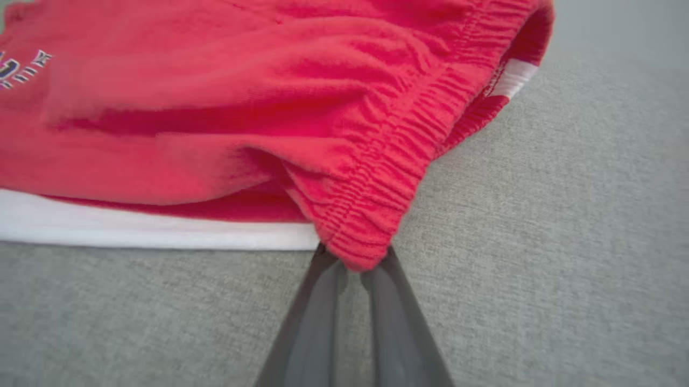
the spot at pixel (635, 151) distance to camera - 144 millimetres
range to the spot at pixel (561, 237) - 113 millimetres
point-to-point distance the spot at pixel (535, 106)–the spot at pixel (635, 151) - 61 millimetres
